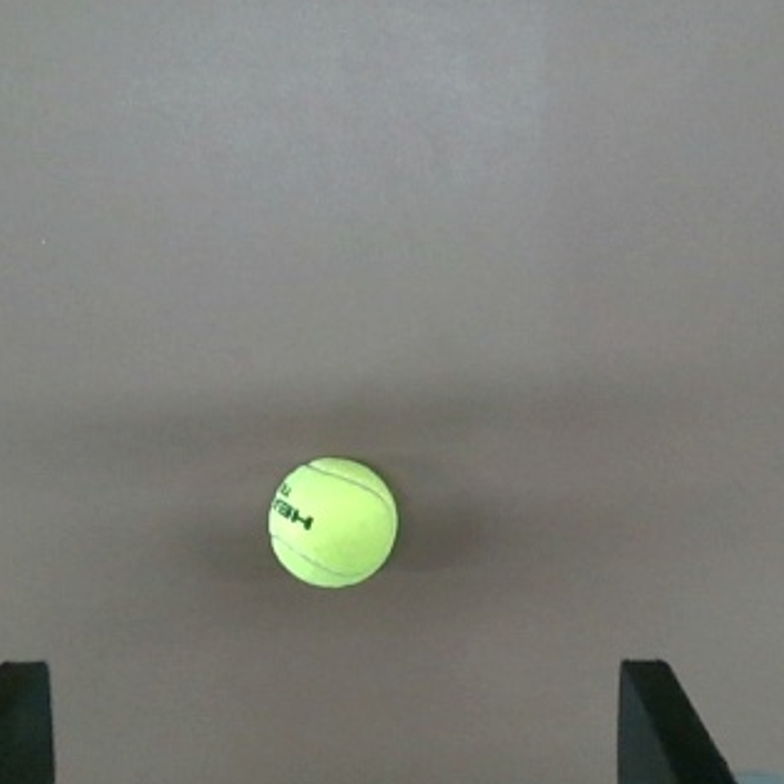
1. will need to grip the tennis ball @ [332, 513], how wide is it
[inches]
2.5 in
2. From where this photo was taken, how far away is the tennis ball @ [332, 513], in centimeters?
47.2 cm
